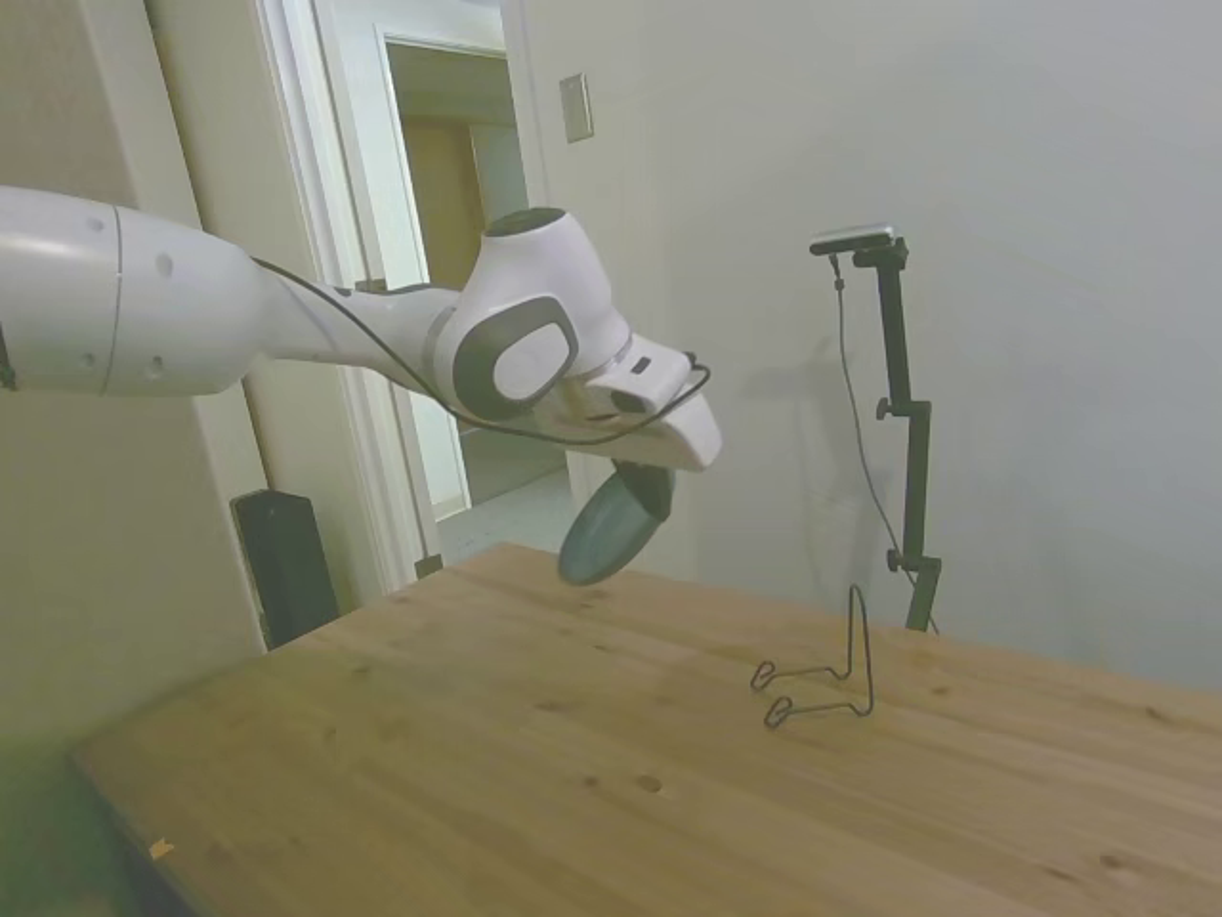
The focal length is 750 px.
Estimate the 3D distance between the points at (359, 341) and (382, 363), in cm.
3.0
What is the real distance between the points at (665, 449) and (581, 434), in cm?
10.2
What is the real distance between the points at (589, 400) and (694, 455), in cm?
10.4
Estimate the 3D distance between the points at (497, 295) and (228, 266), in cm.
18.8
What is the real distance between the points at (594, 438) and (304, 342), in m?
0.278
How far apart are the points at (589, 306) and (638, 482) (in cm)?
21.8
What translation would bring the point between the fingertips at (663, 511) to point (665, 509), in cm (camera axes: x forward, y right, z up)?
-1.6, 0.1, 0.3
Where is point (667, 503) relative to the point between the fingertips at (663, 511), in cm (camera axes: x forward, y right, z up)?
-1.5, 0.3, 0.9
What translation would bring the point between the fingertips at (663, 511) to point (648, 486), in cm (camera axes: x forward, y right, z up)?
-4.1, -1.8, 2.8
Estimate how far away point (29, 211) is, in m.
0.380
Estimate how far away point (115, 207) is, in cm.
42.2
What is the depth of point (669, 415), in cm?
63.5
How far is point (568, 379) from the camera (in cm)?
64.3
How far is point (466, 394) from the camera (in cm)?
56.3
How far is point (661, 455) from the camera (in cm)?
69.0
